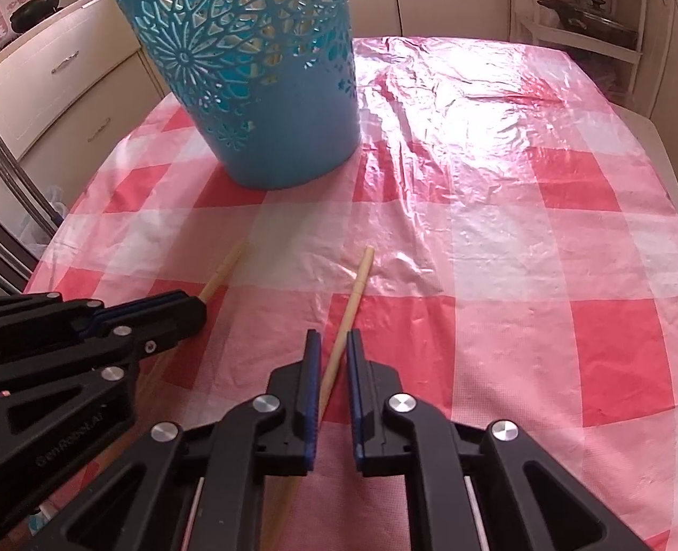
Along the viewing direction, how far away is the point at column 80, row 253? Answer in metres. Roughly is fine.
About 0.21 metres.
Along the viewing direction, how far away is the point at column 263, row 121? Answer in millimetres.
About 149 millimetres.
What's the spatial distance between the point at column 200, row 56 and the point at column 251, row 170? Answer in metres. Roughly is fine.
About 0.08 metres.
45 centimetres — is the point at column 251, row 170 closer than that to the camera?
Yes.
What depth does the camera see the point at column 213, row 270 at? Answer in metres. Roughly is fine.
About 0.17 metres.
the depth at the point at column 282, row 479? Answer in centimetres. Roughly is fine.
About 11 centimetres.
